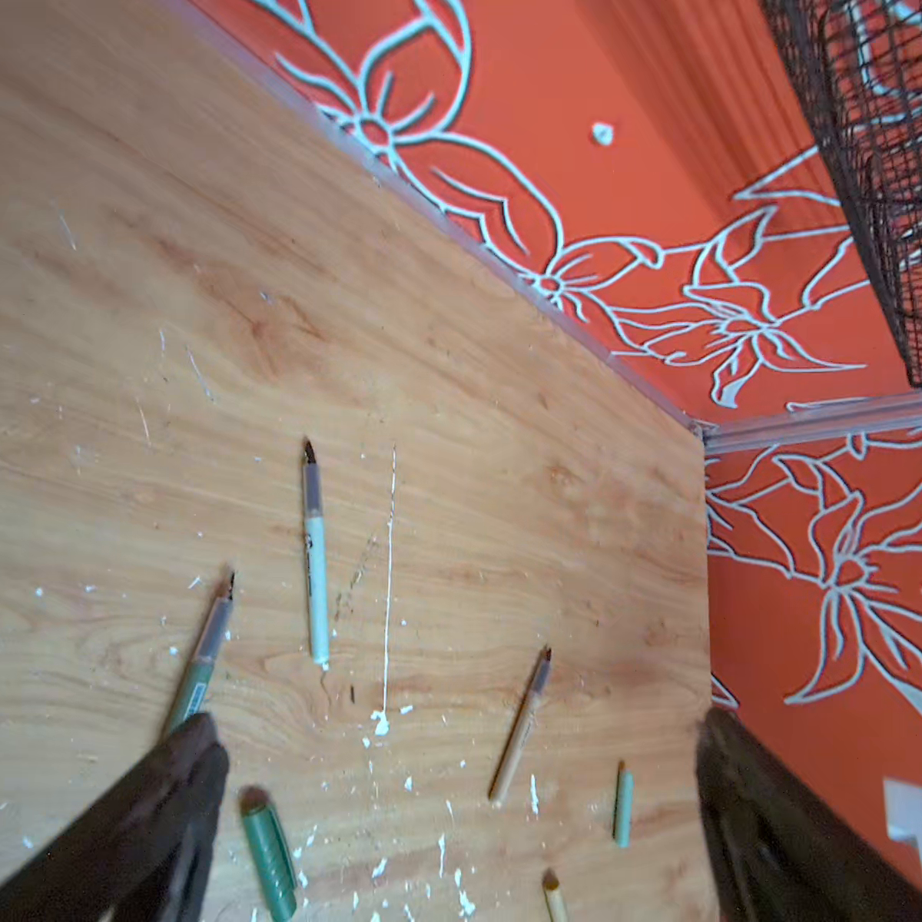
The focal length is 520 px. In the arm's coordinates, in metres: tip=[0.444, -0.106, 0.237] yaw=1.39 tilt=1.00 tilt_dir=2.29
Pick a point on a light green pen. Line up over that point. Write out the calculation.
Light green pen: pixel (201, 667)
Spot straight below the gripper: (125, 648)
Offset right in the picture ≈ 0.033 m
Offset up in the picture ≈ -0.009 m
Picture right, in the arm's axes = (cos(yaw), sin(yaw)) = (cos(1.39), sin(1.39)) = (0.180, 0.984)
Picture up, in the arm's axes = (-sin(yaw), cos(yaw)) = (-0.984, 0.180)
Move = offset right · picture right + offset up · picture up = 0.033 · (0.180, 0.984) + (-0.009) · (-0.984, 0.180) = (0.015, 0.031) m
New position = tip + move = (0.444, -0.106) + (0.015, 0.031) = (0.459, -0.075) m
Distance to move = √(0.015² + 0.031²) = 0.034 m
Lined up before the move (within 0.02 m)? 0.034 ≥ 0.02, so no
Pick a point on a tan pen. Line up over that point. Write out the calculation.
Tan pen: pixel (524, 724)
Spot straight below the gripper: (125, 648)
Offset right in the picture ≈ 0.292 m
Offset up in the picture ≈ -0.076 m
Picture right, in the arm's axes = (cos(yaw), sin(yaw)) = (cos(1.39), sin(1.39)) = (0.180, 0.984)
Picture up, in the arm's axes = (-sin(yaw), cos(yaw)) = (-0.984, 0.180)
Move = offset right · picture right + offset up · picture up = 0.292 · (0.180, 0.984) + (-0.076) · (-0.984, 0.180) = (0.127, 0.274) m
New position = tip + move = (0.444, -0.106) + (0.127, 0.274) = (0.571, 0.168) m
Distance to move = √(0.127² + 0.274²) = 0.302 m
Lined up before the move (within 0.02 m)? 0.302 ≥ 0.02, so no
